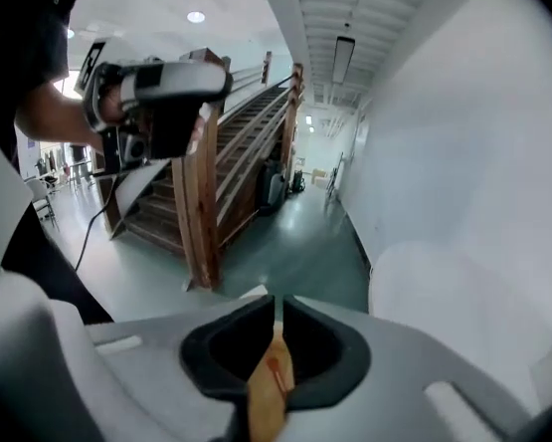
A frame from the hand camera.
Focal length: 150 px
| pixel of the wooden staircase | (210,157) |
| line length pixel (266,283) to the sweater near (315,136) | sweater not found |
